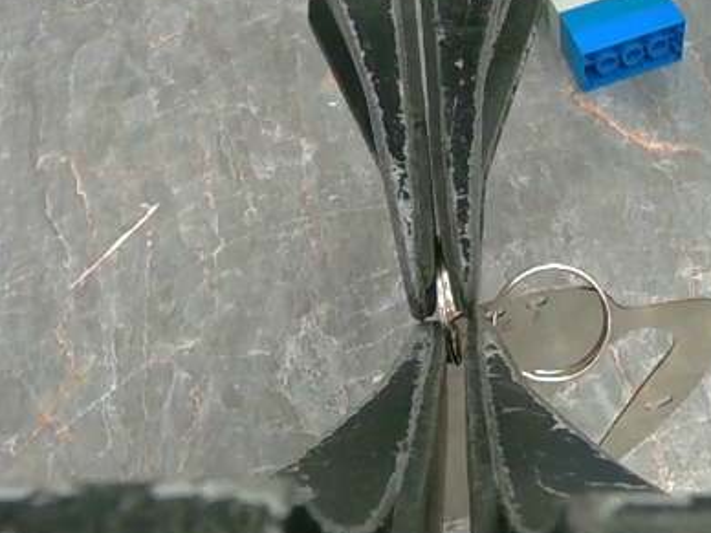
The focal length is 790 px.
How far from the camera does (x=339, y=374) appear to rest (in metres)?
0.408

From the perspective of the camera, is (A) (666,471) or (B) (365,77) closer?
(B) (365,77)

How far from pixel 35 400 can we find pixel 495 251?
257 mm

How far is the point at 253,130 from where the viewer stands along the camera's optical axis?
20.03 inches

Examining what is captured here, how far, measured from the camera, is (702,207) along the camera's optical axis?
0.399 meters

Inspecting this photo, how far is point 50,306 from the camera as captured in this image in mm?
478

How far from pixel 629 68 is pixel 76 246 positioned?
345 mm

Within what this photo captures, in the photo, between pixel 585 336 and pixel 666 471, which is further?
pixel 585 336

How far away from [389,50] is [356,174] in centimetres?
35.0

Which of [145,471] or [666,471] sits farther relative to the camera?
[145,471]

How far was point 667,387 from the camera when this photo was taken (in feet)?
1.150

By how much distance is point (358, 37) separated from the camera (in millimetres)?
121

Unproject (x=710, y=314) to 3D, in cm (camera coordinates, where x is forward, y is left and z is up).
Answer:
(36.5, -17.2, -2.3)

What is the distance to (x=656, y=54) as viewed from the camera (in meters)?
0.443

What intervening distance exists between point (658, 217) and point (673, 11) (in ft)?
0.411

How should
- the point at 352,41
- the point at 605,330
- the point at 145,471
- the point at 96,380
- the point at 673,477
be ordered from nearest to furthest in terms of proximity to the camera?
1. the point at 352,41
2. the point at 673,477
3. the point at 605,330
4. the point at 145,471
5. the point at 96,380

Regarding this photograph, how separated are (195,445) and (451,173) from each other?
31.5 cm

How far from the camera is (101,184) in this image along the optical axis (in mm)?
518

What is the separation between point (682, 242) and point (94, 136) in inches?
14.80

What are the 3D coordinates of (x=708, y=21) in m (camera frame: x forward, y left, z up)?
(0.461, -0.219, 0.153)

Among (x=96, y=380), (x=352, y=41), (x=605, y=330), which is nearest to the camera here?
(x=352, y=41)

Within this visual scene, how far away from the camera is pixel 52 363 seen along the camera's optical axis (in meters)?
0.458

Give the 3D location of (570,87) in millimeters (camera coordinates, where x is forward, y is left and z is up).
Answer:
(462, -130, 108)
